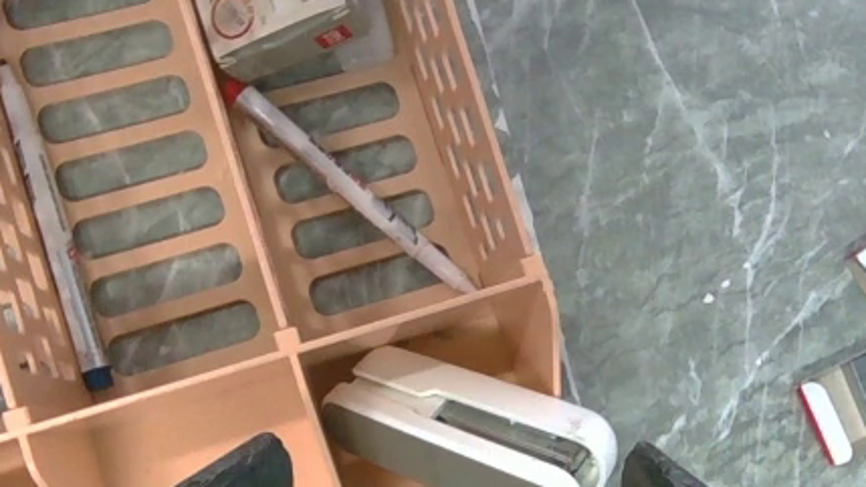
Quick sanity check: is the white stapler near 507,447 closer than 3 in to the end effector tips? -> nope
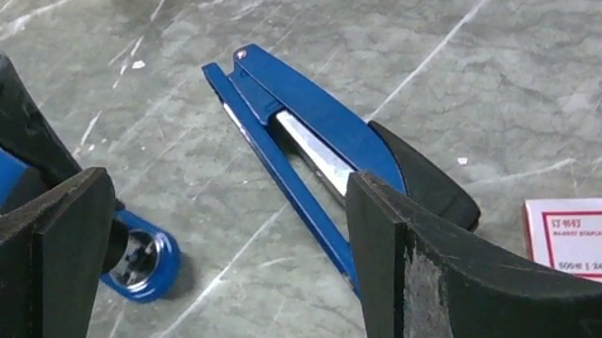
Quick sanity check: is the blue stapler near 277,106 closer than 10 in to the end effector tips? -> yep
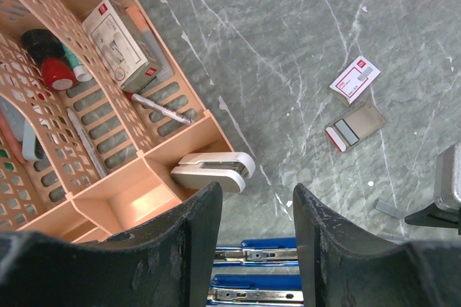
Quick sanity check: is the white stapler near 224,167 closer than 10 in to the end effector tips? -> yep
